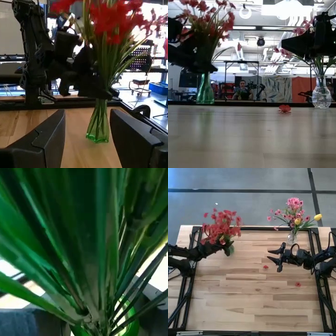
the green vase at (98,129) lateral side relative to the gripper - Right
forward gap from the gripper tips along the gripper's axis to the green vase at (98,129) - 24cm
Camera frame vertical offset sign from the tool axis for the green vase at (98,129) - Down
